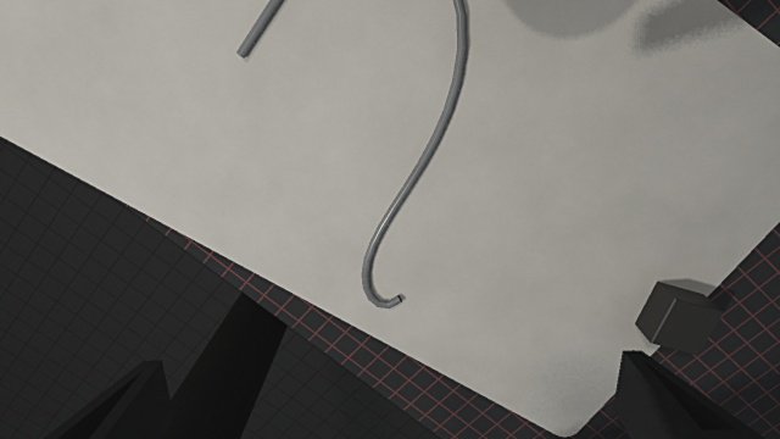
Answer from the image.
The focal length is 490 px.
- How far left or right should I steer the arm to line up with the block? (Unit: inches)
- right by 8.5 inches
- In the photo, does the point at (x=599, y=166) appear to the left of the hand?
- nope
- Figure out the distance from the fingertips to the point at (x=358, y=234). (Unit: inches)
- 10.9 inches
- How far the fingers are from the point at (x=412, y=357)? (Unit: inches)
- 12.7 inches
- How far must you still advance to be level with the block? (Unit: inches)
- 9.0 inches
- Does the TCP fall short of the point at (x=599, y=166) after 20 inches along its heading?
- nope
